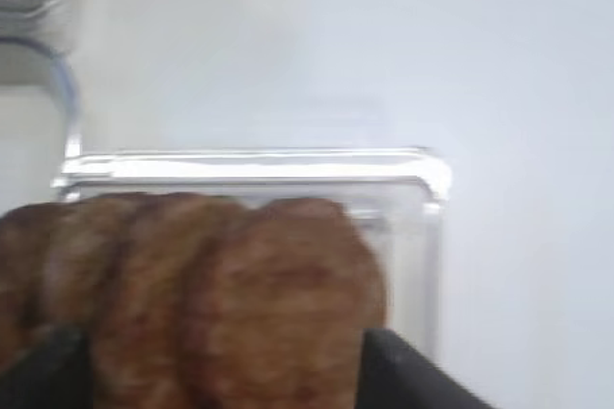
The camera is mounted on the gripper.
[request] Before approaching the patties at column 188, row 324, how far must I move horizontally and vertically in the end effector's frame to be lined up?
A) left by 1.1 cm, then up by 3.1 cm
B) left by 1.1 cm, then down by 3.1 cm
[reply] B
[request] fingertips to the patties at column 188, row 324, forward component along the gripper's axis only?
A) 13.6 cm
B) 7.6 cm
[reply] B
